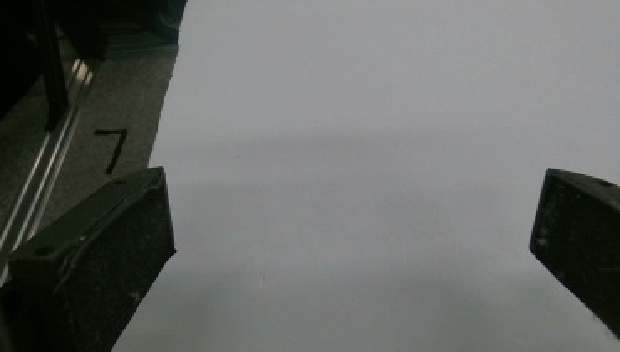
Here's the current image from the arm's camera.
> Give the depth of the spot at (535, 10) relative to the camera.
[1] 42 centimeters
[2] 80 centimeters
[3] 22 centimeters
[3] 22 centimeters
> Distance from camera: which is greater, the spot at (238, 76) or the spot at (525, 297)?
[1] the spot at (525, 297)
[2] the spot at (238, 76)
[2] the spot at (238, 76)
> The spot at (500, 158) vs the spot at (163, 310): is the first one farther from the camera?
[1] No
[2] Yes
[2] Yes
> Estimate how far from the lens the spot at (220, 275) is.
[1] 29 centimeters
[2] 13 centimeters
[2] 13 centimeters
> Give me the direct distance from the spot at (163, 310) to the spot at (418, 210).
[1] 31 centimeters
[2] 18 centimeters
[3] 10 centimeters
[3] 10 centimeters
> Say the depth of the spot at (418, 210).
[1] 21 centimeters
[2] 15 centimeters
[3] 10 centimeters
[2] 15 centimeters
